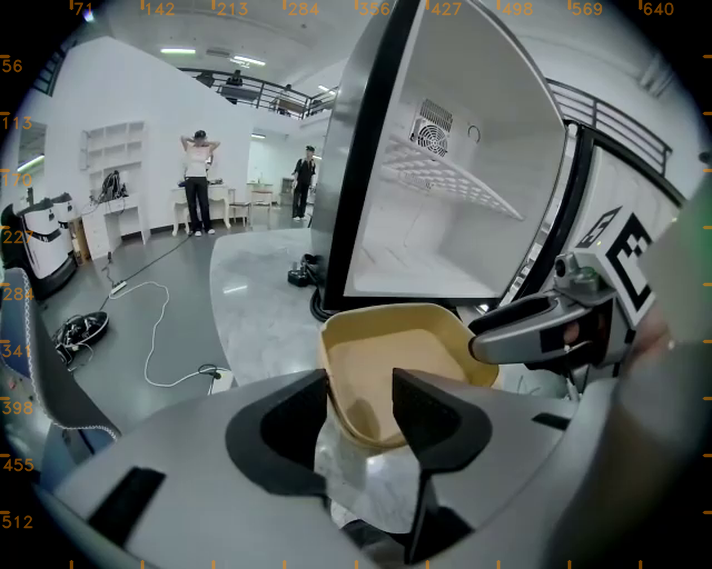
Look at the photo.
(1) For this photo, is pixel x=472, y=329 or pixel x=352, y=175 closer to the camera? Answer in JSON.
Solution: {"estimate": "pixel x=352, y=175"}
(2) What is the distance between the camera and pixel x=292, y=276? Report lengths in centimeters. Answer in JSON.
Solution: {"estimate_cm": 26.1}
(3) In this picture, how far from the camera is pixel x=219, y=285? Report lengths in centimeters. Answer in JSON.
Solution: {"estimate_cm": 22.1}
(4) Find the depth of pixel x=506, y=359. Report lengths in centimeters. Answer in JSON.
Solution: {"estimate_cm": 10.3}
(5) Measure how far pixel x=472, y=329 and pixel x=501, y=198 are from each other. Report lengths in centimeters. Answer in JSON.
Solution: {"estimate_cm": 23.6}
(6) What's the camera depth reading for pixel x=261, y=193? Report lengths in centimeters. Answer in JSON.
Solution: {"estimate_cm": 270.5}
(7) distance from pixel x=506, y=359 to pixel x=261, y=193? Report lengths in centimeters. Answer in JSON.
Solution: {"estimate_cm": 374.6}
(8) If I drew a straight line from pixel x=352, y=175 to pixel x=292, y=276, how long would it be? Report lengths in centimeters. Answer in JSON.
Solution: {"estimate_cm": 18.7}
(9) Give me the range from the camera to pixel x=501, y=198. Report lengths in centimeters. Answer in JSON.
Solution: {"estimate_cm": 21.6}
